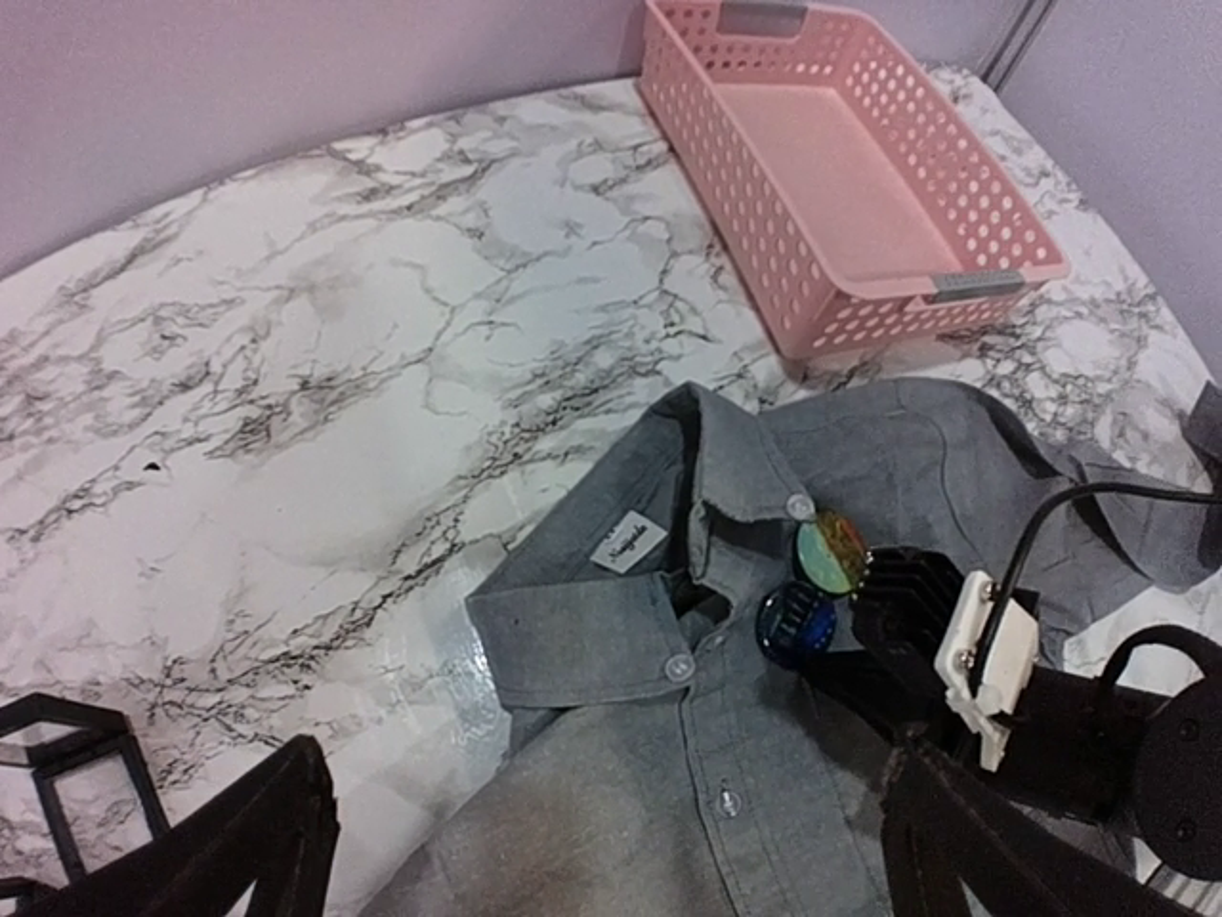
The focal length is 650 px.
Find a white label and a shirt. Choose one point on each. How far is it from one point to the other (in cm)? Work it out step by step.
White label: at (634, 535), depth ≈ 31.2 cm
Shirt: at (676, 778), depth ≈ 25.4 cm
Offset across the image ≈ 10.1 cm
Depth offset = 31.2 − 25.4 = 5.8 cm
Total distance = √(offset across the image² + depth offset²) = √(10.1² + 5.8²) = 11.6 cm
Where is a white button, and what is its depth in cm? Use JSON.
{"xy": [680, 667], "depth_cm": 24.0}
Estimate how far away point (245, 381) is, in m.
0.318
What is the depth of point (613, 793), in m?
0.228
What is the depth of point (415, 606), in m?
0.285
